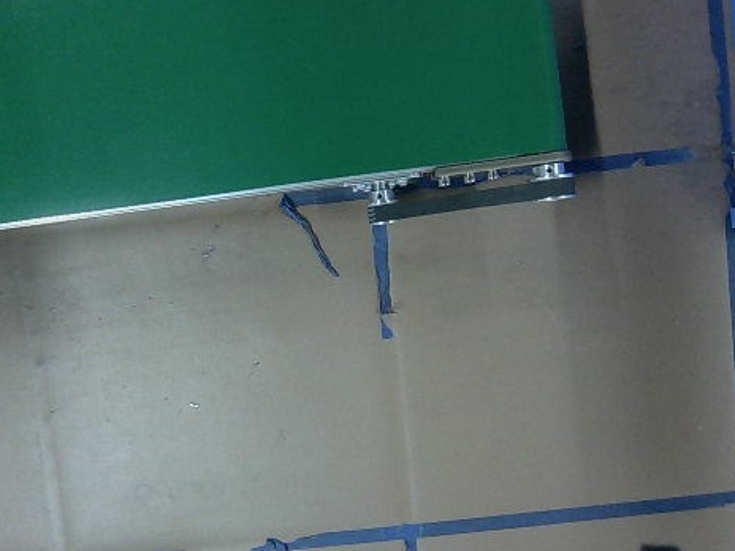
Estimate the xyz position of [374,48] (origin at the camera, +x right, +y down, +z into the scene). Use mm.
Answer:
(4, -132, 432)

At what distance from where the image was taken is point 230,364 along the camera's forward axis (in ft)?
1.675

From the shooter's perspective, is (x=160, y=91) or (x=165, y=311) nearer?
(x=160, y=91)

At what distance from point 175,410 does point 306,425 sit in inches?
3.65

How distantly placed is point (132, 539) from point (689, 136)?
477mm

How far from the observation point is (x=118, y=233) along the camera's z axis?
50.6 centimetres

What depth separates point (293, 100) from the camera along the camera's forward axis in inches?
17.04

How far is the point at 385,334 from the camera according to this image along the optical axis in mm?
510

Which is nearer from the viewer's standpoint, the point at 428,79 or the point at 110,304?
the point at 428,79

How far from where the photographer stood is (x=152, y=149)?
43.3 cm

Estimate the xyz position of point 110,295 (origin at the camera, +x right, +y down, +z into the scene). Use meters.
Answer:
(-0.178, 0.014, 0.508)

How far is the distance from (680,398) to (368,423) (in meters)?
0.217

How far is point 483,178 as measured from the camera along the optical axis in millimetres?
439

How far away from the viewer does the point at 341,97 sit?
43.3cm

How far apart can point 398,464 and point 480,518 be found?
70 mm

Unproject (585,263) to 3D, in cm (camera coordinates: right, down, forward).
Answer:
(14.9, -0.8, 50.8)

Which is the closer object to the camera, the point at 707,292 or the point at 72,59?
the point at 72,59

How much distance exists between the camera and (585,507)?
51.5 centimetres

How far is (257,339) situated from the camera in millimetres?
510

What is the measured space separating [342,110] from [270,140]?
4.6 cm

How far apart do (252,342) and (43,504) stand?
19.0cm
